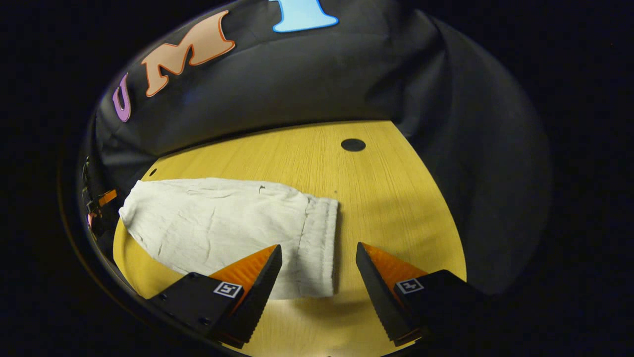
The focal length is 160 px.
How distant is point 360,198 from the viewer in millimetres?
237

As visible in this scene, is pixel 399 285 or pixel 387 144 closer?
pixel 399 285

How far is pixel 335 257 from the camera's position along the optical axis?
0.17 metres

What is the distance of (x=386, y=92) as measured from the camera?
33.3 cm

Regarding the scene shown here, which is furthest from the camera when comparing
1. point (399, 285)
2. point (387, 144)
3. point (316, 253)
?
point (387, 144)

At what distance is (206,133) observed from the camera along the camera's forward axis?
0.41m

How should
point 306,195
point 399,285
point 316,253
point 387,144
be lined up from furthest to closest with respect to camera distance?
point 387,144
point 306,195
point 316,253
point 399,285

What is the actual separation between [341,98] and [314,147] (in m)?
0.17

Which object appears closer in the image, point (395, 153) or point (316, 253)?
point (316, 253)

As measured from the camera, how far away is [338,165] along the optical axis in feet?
0.98

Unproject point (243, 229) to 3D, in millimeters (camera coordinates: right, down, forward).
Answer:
(-111, 80, 210)

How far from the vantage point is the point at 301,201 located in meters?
0.23

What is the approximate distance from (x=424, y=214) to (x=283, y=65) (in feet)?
1.49

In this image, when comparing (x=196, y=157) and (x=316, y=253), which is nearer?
(x=316, y=253)

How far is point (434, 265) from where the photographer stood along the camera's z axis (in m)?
0.14

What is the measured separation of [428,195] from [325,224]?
0.18 meters

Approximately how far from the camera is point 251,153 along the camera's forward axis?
369 millimetres

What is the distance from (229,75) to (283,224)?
43.4cm

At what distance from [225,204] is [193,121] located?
0.38m

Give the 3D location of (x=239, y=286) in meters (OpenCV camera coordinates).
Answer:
(-0.046, 0.069, 0.066)

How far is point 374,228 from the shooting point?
19.6 cm

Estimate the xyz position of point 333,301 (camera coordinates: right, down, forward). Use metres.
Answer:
(0.018, 0.153, 0.131)

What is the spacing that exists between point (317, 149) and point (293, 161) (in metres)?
0.06
